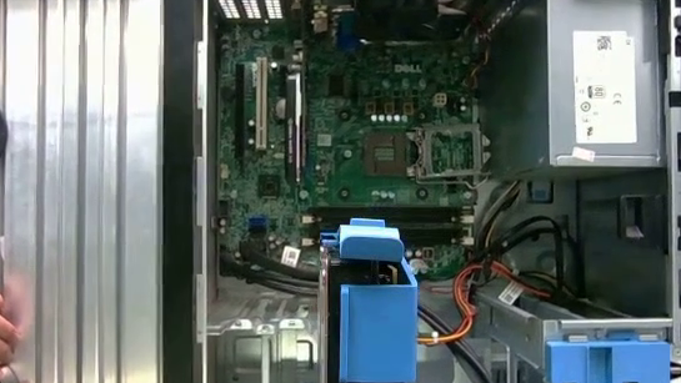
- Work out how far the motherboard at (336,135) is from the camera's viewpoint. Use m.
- 0.47 m
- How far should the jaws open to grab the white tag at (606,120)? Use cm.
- 4 cm
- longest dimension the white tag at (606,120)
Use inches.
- 3 in
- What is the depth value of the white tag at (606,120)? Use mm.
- 337 mm
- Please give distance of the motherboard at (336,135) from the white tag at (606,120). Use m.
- 0.23 m
